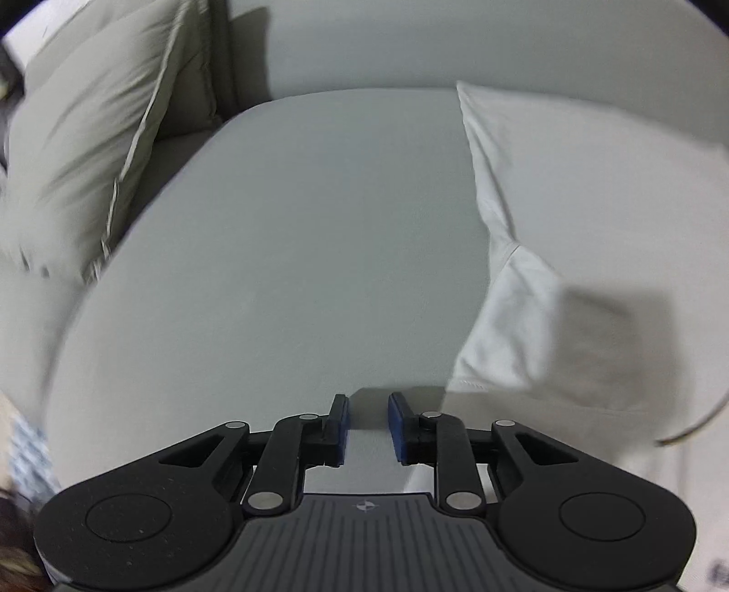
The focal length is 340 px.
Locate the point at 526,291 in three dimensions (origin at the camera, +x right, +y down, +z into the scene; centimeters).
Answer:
(9.8, -1.8, 19.2)

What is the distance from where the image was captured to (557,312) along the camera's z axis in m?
0.183

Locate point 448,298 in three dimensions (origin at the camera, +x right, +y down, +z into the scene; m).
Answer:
(0.049, -0.013, 0.205)

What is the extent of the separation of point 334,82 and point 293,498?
0.531 meters

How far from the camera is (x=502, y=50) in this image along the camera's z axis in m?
0.313

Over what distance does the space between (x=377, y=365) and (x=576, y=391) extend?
0.115 metres

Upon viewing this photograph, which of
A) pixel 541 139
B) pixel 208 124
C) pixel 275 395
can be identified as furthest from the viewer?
pixel 208 124

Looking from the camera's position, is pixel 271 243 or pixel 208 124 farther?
pixel 208 124

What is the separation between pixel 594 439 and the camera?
0.139m

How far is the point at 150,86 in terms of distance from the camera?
0.300 meters

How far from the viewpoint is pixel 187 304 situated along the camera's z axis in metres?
0.245

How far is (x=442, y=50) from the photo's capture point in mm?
341

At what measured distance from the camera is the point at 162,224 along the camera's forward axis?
31.7 cm

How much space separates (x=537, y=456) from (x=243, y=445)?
3.20 inches

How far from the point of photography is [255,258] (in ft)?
0.840

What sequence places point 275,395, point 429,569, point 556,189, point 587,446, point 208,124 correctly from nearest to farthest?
1. point 429,569
2. point 587,446
3. point 275,395
4. point 556,189
5. point 208,124

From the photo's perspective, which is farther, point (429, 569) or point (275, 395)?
point (275, 395)

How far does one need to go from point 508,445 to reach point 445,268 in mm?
154

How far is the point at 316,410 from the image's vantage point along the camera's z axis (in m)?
0.183

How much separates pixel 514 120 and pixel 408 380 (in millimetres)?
322

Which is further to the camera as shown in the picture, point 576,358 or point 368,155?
point 368,155

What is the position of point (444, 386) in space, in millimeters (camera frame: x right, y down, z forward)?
(40, 35, 176)

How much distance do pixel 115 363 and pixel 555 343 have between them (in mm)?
328
